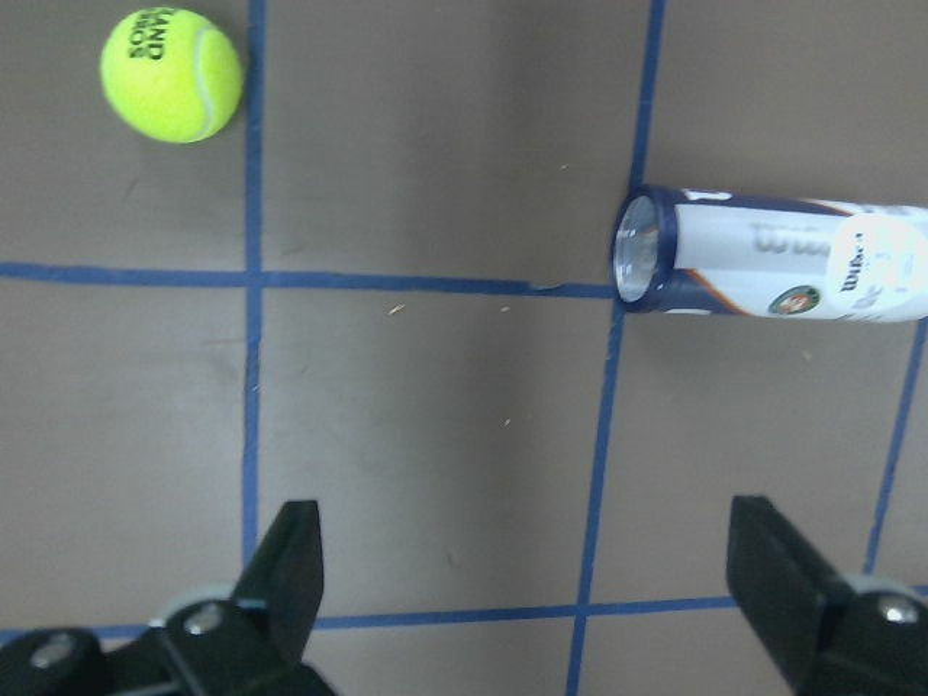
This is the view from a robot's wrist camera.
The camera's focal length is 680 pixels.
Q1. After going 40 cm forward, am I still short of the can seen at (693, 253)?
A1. No

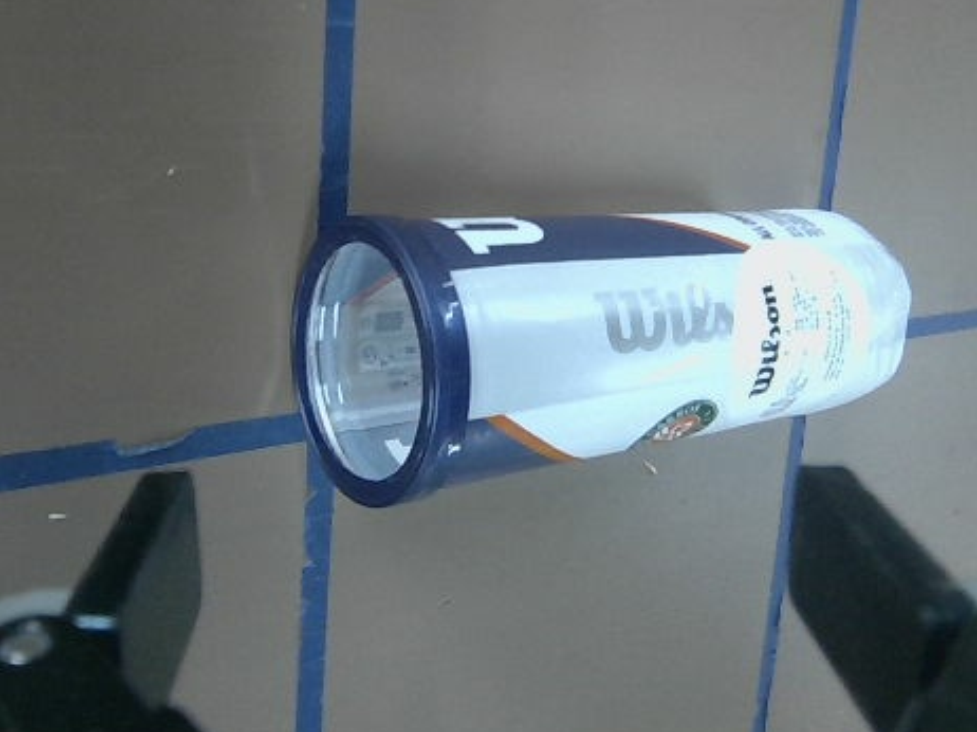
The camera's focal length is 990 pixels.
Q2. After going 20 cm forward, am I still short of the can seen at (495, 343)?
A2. No

